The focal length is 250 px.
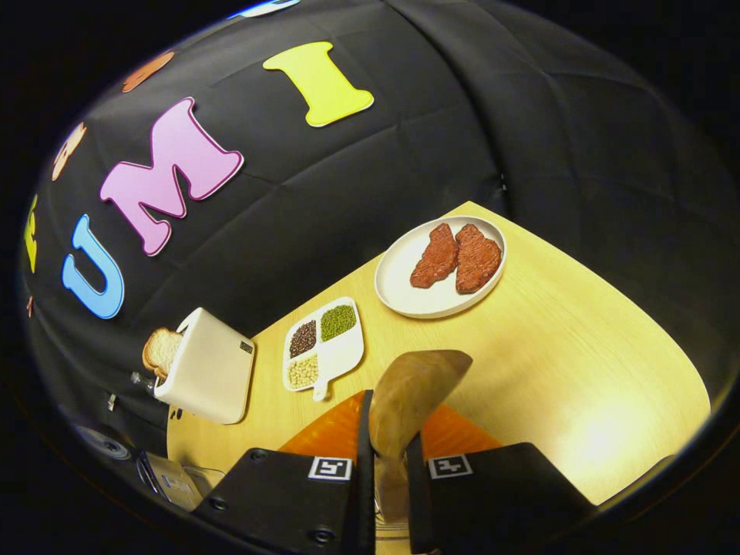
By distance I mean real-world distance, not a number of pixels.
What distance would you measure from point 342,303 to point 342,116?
0.452 metres

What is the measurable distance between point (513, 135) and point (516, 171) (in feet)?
0.405

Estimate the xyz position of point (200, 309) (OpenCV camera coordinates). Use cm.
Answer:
(-33.9, 6.8, 40.1)

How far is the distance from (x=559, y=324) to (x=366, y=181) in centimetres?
49.3

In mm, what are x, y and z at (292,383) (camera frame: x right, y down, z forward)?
(-121, 181, 331)

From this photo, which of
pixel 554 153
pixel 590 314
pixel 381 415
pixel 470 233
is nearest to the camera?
pixel 381 415

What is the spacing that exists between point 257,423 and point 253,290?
0.373 meters

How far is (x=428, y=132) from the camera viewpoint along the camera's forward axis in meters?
0.495

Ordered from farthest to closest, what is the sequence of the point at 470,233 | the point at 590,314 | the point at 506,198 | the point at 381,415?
1. the point at 506,198
2. the point at 470,233
3. the point at 590,314
4. the point at 381,415

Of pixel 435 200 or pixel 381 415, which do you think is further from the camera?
pixel 435 200

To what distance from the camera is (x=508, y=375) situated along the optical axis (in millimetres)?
194

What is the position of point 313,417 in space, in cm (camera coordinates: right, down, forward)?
(-8.0, 21.2, 27.7)

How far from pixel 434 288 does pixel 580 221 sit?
568 millimetres

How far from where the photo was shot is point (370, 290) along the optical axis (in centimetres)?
40.8

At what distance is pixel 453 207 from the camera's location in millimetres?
613

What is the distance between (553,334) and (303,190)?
1.749 ft

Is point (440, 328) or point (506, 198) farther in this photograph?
point (506, 198)

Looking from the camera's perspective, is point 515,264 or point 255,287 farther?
point 255,287

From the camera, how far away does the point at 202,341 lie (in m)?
0.363

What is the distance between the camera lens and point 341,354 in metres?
0.321

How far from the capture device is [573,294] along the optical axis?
207mm

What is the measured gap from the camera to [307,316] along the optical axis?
1.452 ft

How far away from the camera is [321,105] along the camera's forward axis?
16.00 inches
